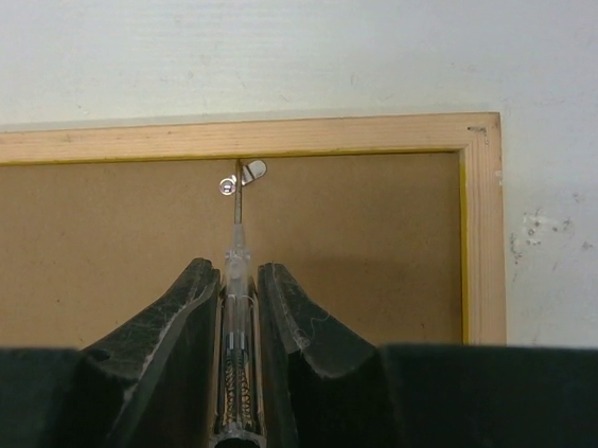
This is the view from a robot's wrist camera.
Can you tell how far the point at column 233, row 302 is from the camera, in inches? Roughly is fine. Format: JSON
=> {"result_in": 5}
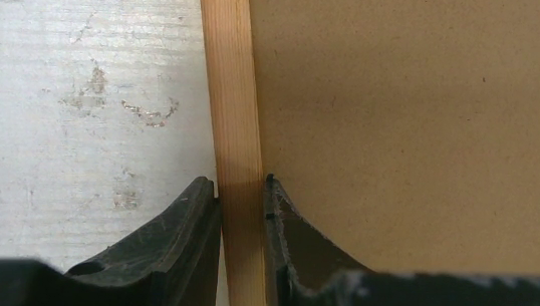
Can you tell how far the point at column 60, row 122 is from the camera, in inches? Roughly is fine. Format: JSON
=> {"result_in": 6}
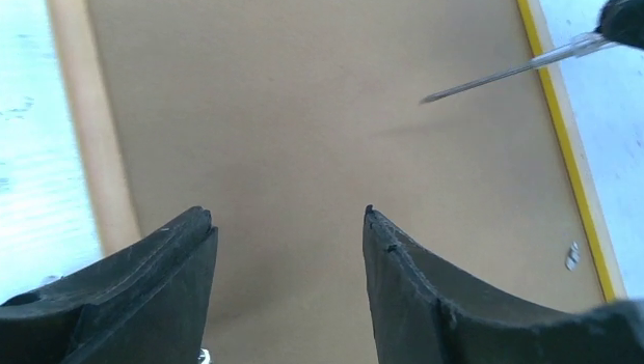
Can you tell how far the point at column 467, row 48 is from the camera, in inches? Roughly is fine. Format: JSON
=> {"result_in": 12}
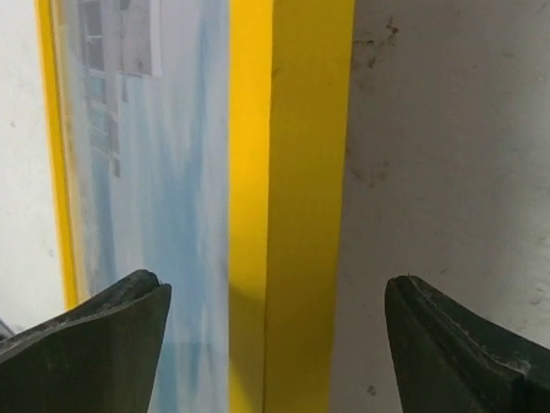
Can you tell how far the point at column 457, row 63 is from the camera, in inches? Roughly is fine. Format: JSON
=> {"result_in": 8}
